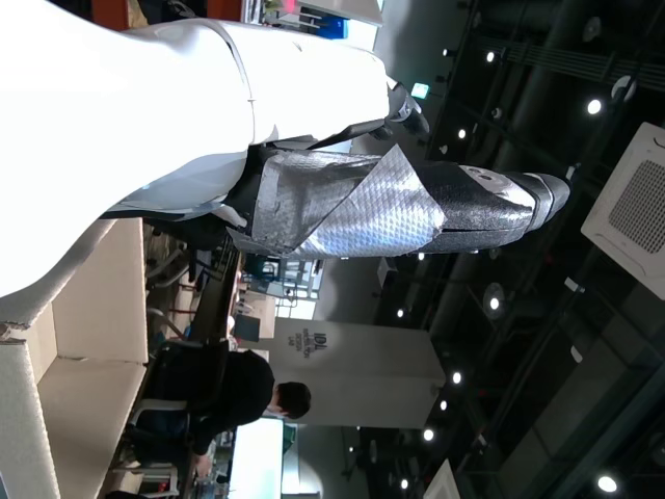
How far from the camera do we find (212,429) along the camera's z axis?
2069 mm

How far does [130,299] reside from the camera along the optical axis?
425 millimetres
